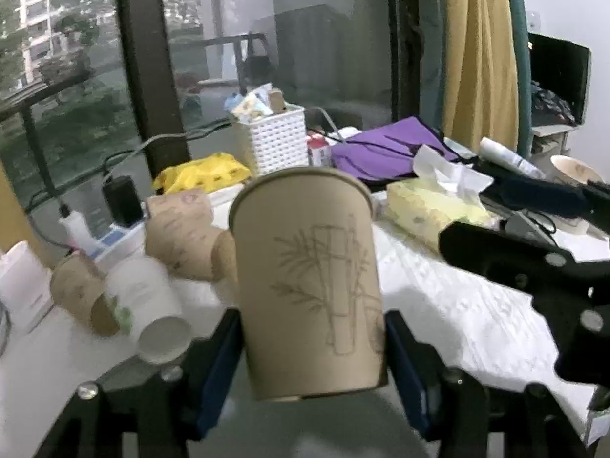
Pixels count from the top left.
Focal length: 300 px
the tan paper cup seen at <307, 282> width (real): 5.3 centimetres
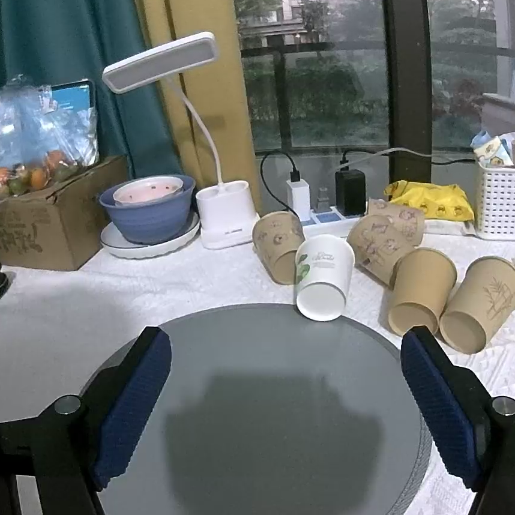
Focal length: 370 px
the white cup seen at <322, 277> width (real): 5.9 centimetres
